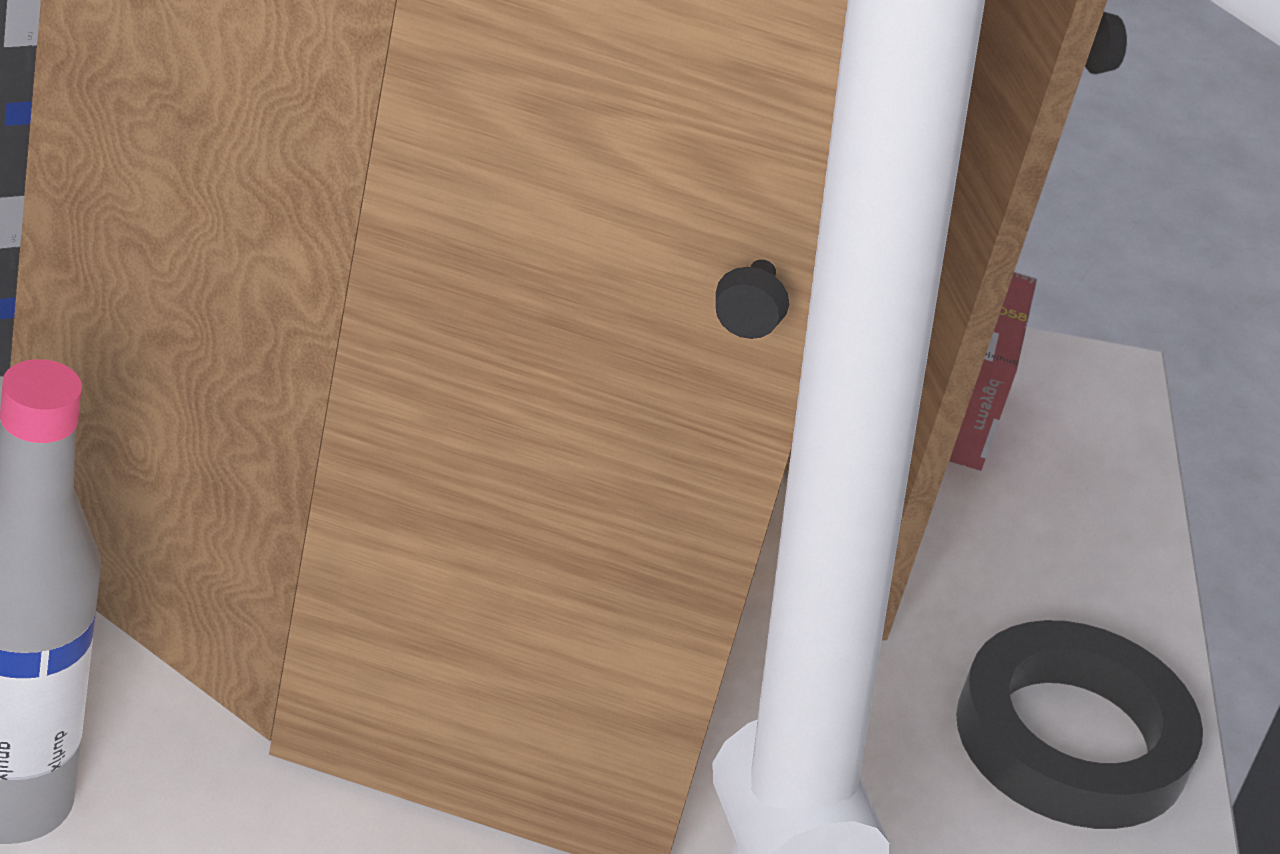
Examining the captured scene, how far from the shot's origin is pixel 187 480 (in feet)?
4.347

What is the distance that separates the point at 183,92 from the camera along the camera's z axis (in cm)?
121.7

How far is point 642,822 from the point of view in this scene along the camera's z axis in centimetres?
132.7

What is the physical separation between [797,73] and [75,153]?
0.350 m

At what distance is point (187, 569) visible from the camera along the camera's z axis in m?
1.353

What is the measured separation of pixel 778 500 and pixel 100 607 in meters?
0.361

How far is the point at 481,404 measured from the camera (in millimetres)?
1211

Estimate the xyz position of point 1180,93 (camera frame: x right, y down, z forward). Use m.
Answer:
(0.571, -0.352, 3.215)

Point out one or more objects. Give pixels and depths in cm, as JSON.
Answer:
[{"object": "bottle", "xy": [42, 599], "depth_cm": 120.8}]

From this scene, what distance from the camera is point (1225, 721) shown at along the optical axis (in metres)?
2.475

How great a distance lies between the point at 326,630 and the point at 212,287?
158mm

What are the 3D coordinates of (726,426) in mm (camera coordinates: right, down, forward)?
(34, 0, 1187)

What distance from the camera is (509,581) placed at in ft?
4.143

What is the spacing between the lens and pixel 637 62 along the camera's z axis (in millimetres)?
1099

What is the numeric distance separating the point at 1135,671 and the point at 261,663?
0.431 meters

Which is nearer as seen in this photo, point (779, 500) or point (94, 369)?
point (94, 369)

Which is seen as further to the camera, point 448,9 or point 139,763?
point 139,763

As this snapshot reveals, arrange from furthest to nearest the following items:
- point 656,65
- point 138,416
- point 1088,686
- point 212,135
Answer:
point 1088,686
point 138,416
point 212,135
point 656,65
